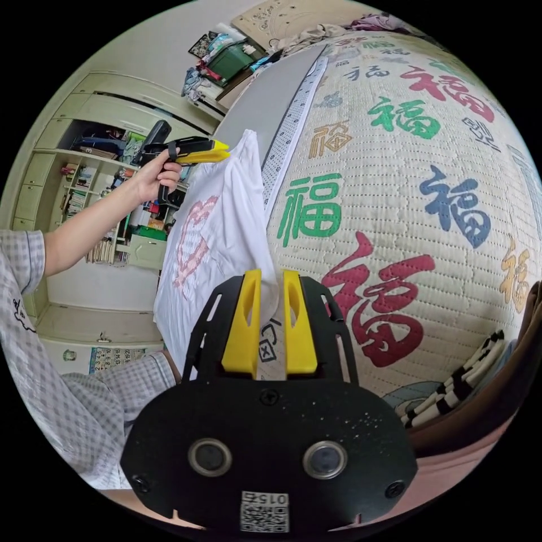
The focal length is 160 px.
camera distance difference the spot at [279, 272] vs the spot at [400, 371]: 5 inches
camera distance difference the spot at [275, 317] vs the spot at [410, 224]: 5 inches
camera distance difference the spot at [304, 190] vs the spot at [381, 357]: 4 inches
sensor-to-spot at [231, 343] distance: 3 inches
